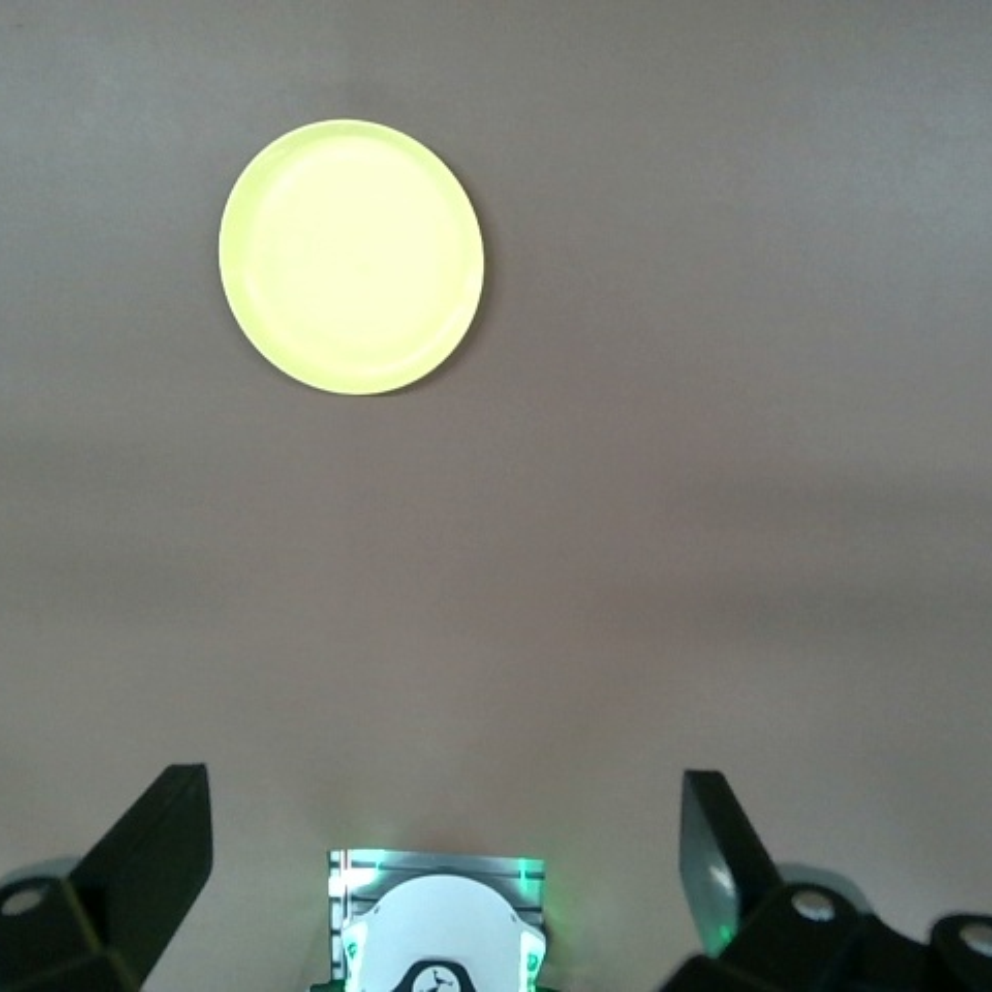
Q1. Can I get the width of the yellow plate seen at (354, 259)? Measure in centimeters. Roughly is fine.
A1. about 19 centimeters

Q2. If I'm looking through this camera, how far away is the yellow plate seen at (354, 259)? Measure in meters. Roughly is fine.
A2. about 0.57 meters

